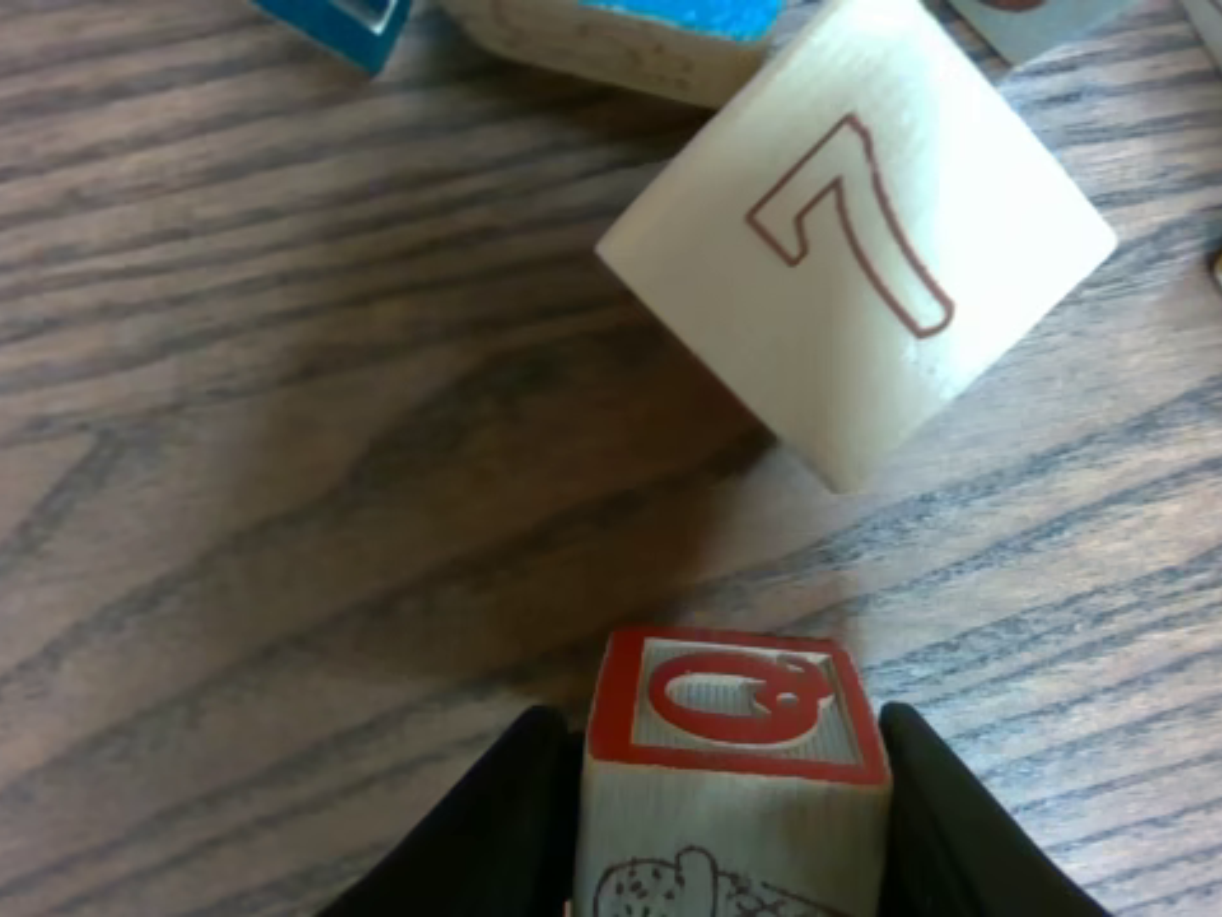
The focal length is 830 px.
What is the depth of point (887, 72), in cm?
6.2
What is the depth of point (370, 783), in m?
0.111
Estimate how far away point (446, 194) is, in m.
0.092
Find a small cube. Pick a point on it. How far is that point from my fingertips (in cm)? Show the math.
Where the fingertips would meet: pixel (689, 753), depth: about 9.5 cm
Small cube: pixel (737, 785), depth: about 7.2 cm
Ahead = object depth - fingertip depth = 7.2 - 9.5 = -2.3 cm
Right of the fingertips: about 0.4 cm
Down from the fingertips: about -0.5 cm
Distance = sqrt(ahead^2 + right^2 + down^2) = sqrt((-2.3)^2 + 0.4^2 + (-0.5)^2) = 2.4 cm
